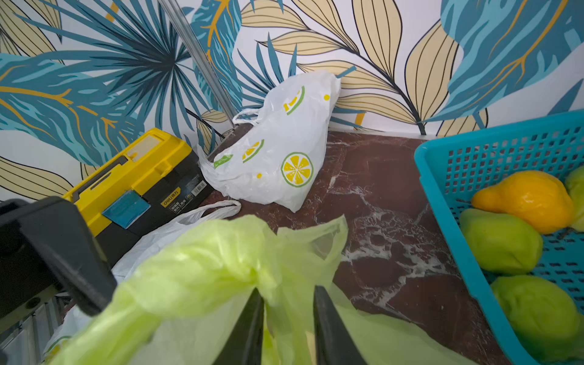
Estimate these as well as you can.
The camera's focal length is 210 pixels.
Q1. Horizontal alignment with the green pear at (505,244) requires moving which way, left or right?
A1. Right

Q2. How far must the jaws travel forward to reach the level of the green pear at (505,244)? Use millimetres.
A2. 119 mm

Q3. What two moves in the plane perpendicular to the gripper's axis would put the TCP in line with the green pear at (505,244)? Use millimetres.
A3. 249 mm right / 78 mm down

